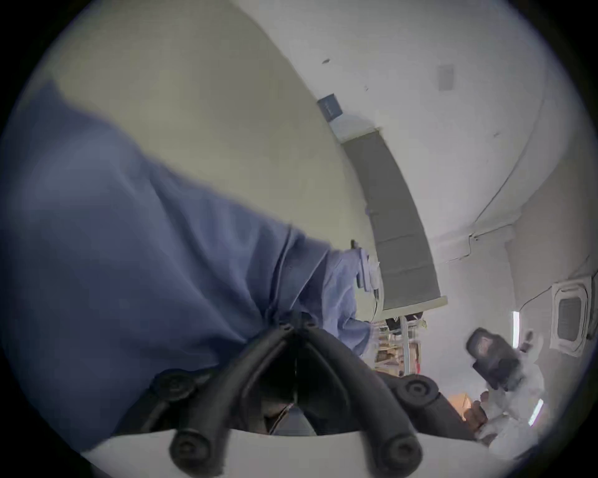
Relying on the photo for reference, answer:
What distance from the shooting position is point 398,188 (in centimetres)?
85.5

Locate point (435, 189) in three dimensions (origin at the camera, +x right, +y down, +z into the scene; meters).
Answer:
(1.793, -0.668, 1.813)

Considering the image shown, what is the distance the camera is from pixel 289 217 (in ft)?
0.76

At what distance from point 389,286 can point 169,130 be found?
2.898ft

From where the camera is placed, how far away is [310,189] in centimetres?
32.0

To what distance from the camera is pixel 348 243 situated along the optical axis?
47.2cm

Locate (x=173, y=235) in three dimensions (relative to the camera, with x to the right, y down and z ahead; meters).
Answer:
(-0.071, -0.002, 0.085)

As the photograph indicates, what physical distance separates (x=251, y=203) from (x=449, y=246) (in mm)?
5746

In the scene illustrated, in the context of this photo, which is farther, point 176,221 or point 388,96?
point 388,96

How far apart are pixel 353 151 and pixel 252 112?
1.05 m

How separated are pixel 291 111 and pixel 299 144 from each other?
10.6cm

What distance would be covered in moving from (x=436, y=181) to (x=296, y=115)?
2173 millimetres

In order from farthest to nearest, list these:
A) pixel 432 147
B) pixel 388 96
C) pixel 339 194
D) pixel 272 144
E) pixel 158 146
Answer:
pixel 432 147
pixel 388 96
pixel 339 194
pixel 272 144
pixel 158 146

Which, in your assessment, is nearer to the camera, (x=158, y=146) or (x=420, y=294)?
(x=158, y=146)

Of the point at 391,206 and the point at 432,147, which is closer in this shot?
the point at 391,206

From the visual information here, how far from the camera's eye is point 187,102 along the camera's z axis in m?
0.10

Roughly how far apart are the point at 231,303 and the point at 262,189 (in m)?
0.13

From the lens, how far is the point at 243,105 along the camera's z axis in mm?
176

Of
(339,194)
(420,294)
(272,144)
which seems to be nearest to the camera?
(272,144)

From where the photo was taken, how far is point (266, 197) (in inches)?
7.49

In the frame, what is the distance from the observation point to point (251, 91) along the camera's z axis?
197 millimetres

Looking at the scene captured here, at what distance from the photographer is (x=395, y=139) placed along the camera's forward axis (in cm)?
117.8

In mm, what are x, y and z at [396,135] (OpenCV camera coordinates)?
(794, -853, 1135)
